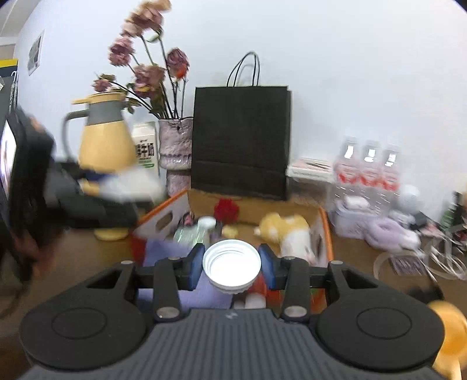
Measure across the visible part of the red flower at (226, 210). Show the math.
Real size ≈ 5.6 cm
Opposite edges: (214, 210), (238, 211)
Size in the image = sqrt((238 - 214)^2 + (211 - 210)^2) = 24 px
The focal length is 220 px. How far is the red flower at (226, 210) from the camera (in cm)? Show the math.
Distance = focal length * real size / size in the image = 220 * 5.6 / 24 = 51.3 cm
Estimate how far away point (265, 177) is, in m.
0.519
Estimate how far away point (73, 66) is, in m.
0.784
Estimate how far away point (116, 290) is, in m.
0.062
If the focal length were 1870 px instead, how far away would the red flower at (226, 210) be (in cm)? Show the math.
Distance = focal length * real size / size in the image = 1870 * 5.6 / 24 = 436.3 cm
